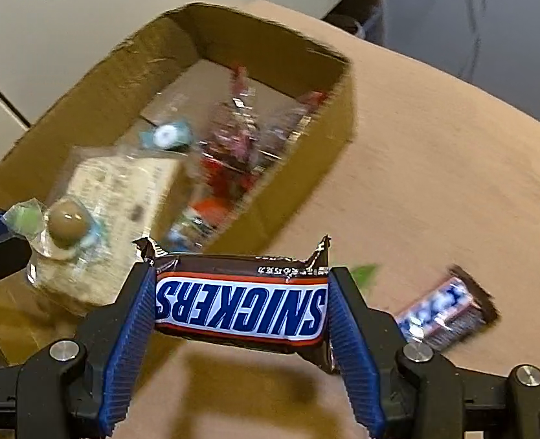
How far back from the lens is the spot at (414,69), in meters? It's roughly 0.280 m from the lens.
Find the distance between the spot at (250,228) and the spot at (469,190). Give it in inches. Around 5.5 in, point to point.
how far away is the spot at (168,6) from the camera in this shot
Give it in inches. It's roughly 12.7 in from the lens.
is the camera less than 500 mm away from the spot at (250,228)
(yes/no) Yes
